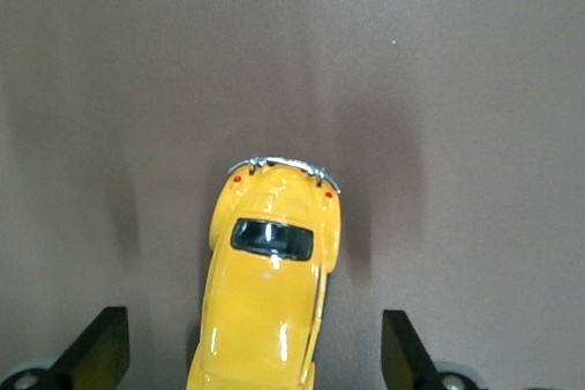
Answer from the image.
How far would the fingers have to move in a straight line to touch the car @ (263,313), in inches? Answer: 0.8 inches
